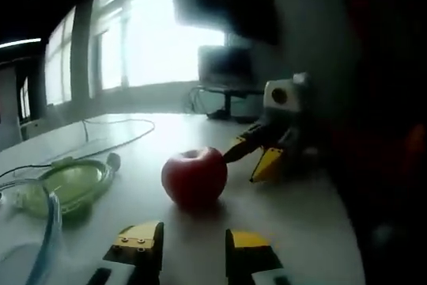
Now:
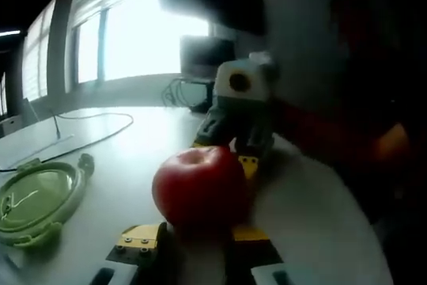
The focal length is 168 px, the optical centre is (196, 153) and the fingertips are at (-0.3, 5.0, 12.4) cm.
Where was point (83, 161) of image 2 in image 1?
[110, 159]
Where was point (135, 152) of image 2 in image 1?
[156, 153]
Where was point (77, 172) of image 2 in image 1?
[106, 168]
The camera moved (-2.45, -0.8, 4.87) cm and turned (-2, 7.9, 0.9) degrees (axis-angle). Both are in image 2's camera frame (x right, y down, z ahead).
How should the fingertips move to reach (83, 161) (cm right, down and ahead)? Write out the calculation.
Match in image 1: (110, 159)
Lens distortion: too large to triangulate
Estimated depth ~ 19.8 cm
Right of the camera ~ -15.9 cm
Down from the camera ~ 1.1 cm
From the fingertips = (right, down, depth) - fingertips = (-15.9, 1.1, 19.8) - (-0.3, 5.0, 12.4) = (-15.6, -3.9, 7.4) cm
Would the fingertips close on that exact spot? no
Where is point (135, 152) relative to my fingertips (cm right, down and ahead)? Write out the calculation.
Match in image 1: (156, 153)
Lens distortion: small
Without the rotation = (156, 153) rotated by (2, -7.9, -0.9) degrees = (130, 148)
Disparity in x = 130 - 135 = -5 px, too small to triangulate
Estimated depth ~ 26.6 cm
Right of the camera ~ -10.0 cm
Down from the camera ~ -0.2 cm
From the fingertips = (right, down, depth) - fingertips = (-10.0, -0.2, 26.6) - (-0.3, 5.0, 12.4) = (-9.7, -5.2, 14.2) cm
Would the fingertips close on that exact spot? no
